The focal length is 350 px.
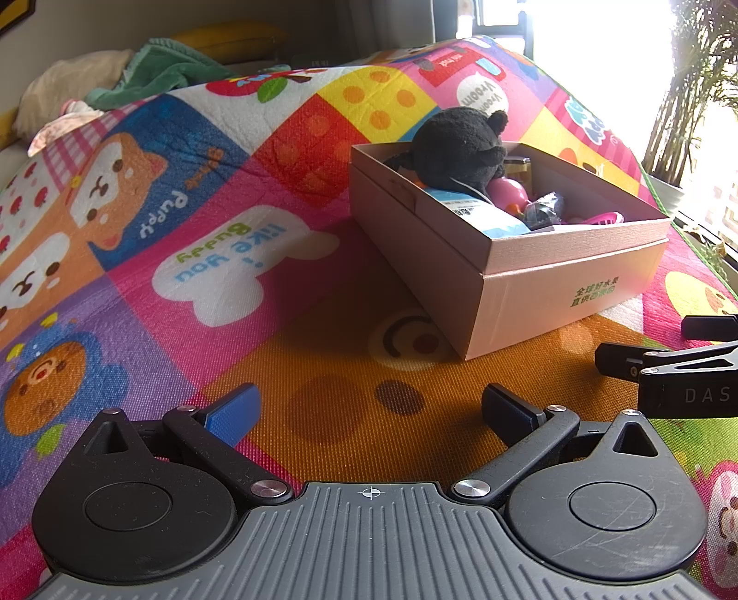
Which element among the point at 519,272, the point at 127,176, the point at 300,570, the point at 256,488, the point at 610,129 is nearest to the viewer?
the point at 300,570

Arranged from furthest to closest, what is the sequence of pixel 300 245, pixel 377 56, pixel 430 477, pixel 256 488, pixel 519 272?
pixel 377 56, pixel 300 245, pixel 519 272, pixel 430 477, pixel 256 488

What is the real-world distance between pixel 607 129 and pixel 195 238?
2.106 ft

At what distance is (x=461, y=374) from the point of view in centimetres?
16.7

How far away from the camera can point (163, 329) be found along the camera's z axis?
0.192 m

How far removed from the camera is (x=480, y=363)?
17.2 cm

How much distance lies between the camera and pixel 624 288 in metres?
0.196

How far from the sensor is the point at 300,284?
0.754ft

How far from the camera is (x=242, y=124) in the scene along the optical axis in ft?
1.025

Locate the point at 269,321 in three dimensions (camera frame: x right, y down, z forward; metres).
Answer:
(-0.060, 0.011, 0.200)

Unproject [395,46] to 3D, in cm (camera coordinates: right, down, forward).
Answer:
(5.6, -54.9, 58.5)

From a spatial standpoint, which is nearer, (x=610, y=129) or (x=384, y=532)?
(x=384, y=532)

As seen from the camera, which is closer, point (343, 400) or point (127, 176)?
point (343, 400)

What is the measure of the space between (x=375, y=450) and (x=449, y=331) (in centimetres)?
7.7

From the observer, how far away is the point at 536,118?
0.399 metres

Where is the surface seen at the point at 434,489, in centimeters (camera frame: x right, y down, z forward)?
(1.3, 3.7, 6.0)

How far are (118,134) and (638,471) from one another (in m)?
0.513

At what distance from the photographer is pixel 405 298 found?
21.5cm

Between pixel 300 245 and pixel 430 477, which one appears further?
pixel 300 245

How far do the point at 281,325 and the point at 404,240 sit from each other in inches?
3.58

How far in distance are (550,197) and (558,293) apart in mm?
131

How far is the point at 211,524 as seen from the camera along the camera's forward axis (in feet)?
0.150

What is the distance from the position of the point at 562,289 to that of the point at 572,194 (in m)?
0.173
